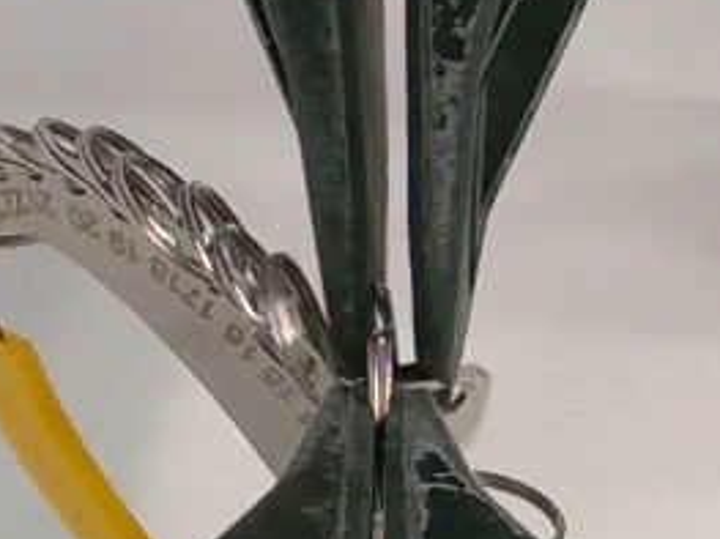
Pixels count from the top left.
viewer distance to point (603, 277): 41.0 centimeters
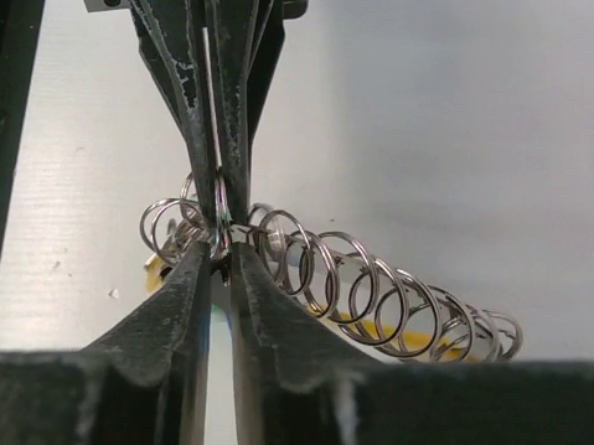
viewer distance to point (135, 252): 30.8 centimeters
